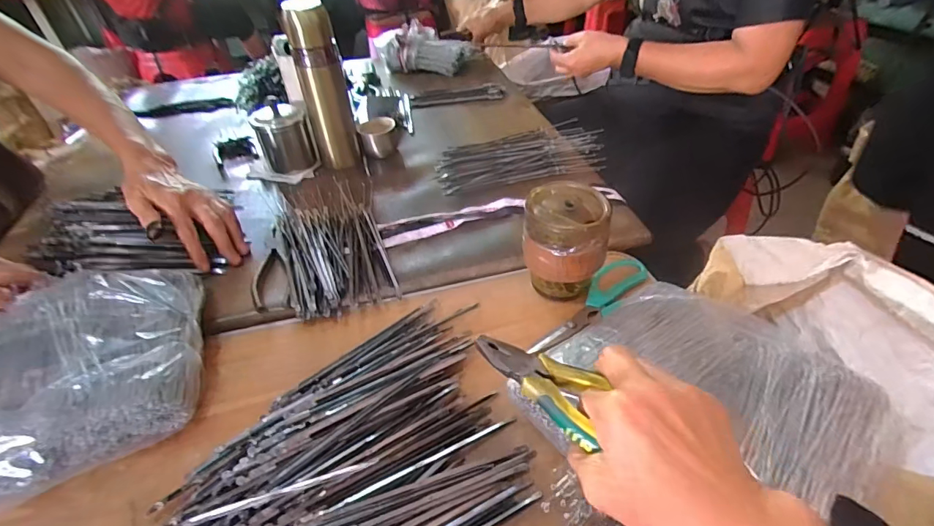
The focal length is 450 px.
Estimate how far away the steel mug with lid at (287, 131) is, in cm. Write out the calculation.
Edges: (269, 97), (297, 173)
Physical size ≈ 13.0 cm
Size in pixels = √((297 - 269)² + (173 - 97)²) = 81 px
Depth = focal length · physical size / size in pixels = 450 · 13.0 / 81 = 72.2 cm
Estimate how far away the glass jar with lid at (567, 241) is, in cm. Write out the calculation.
Edges: (566, 181), (566, 301)
Physical size ≈ 12.8 cm
Size in pixels = 301 - 181 = 120 px
Depth = focal length · physical size / size in pixels = 450 · 12.8 / 120 = 48.0 cm
